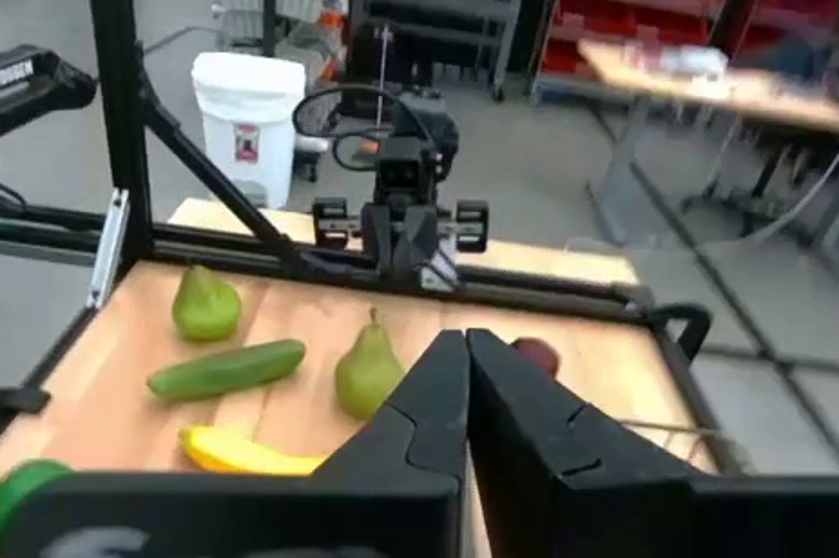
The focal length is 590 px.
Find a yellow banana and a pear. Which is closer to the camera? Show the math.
Yellow banana: at (218, 448), depth ≈ 53.1 cm
Pear: at (368, 372), depth ≈ 60.0 cm
Comparison: 53.1 < 60.0
Closer: yellow banana
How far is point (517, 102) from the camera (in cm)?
454.5
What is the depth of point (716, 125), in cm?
436.7
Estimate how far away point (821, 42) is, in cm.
311.7
